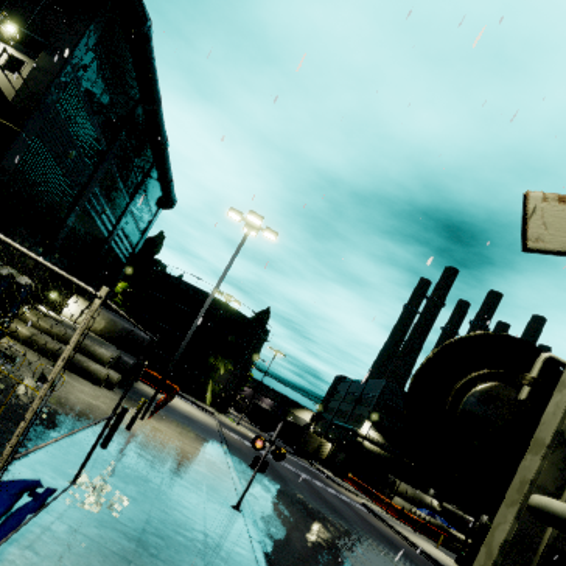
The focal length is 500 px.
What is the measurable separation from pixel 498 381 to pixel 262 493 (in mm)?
20735

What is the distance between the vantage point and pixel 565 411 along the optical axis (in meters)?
1.77

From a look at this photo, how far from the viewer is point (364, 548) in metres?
22.0

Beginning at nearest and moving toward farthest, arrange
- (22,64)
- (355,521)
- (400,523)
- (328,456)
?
(22,64), (355,521), (400,523), (328,456)

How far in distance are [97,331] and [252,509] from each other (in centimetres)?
1726

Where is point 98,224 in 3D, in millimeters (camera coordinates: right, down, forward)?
(-11804, -3580, 30649)

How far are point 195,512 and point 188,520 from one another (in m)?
0.89

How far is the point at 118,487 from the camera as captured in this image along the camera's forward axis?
9.67 m

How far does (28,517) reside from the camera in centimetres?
622

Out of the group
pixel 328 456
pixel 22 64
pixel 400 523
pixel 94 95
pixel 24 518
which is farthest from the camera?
pixel 328 456

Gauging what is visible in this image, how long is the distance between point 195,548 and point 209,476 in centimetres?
775

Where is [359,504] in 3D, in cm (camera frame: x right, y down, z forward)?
(673, 2033, 4487)

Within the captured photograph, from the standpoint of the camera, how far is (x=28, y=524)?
601cm

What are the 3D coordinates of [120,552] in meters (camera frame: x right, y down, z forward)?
(-2.41, 4.00, 6.79)

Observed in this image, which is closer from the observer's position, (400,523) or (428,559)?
(428,559)

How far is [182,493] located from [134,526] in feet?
13.7

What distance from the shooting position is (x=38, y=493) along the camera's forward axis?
7045 mm

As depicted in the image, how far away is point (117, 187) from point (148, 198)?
767 centimetres

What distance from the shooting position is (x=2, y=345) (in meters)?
19.4

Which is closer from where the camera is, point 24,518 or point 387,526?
point 24,518

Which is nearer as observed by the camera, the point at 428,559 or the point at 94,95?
the point at 94,95

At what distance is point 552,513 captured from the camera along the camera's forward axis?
159cm

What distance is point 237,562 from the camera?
9.38 metres
